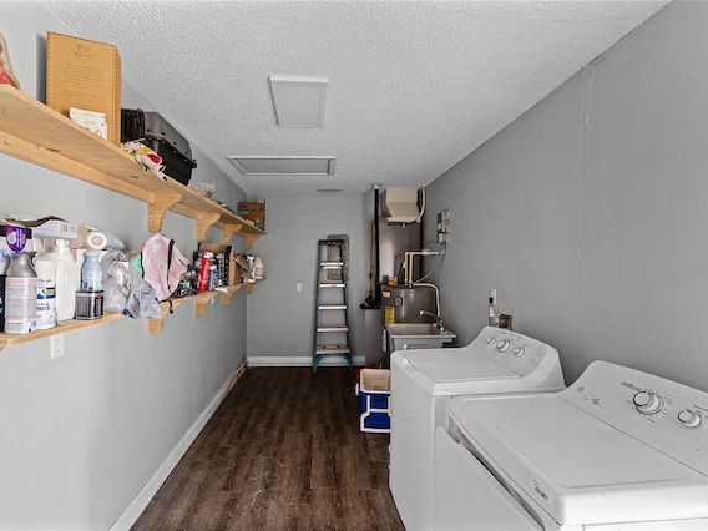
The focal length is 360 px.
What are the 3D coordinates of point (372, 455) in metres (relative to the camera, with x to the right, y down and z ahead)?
(0.12, 1.30, 2.47)

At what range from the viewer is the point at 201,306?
2.56 metres

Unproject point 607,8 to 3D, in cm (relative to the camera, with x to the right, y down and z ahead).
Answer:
(84, -86, 124)

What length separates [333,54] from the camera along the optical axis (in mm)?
1470

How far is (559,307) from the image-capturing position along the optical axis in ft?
5.87

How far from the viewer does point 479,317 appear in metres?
2.65

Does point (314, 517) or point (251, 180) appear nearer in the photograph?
point (314, 517)

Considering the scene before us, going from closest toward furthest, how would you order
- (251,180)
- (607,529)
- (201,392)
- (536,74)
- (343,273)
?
(607,529) < (536,74) < (201,392) < (251,180) < (343,273)

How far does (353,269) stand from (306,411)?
1888 millimetres

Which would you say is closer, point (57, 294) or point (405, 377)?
point (57, 294)

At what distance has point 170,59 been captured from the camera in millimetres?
1480

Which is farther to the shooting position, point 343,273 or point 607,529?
point 343,273

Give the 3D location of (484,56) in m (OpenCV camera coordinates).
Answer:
(0.54, -0.87, 1.52)

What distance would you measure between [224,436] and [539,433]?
2.31 meters

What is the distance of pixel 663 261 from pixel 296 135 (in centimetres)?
199

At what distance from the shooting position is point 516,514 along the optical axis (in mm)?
895

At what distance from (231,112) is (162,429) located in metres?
1.91

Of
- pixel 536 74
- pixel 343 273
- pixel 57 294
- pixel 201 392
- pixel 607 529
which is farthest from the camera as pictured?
pixel 343 273

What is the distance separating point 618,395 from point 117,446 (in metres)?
2.08

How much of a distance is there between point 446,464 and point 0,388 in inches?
57.1

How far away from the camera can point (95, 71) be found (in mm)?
1168

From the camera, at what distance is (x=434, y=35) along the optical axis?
137cm

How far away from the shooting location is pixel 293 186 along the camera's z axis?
394 cm
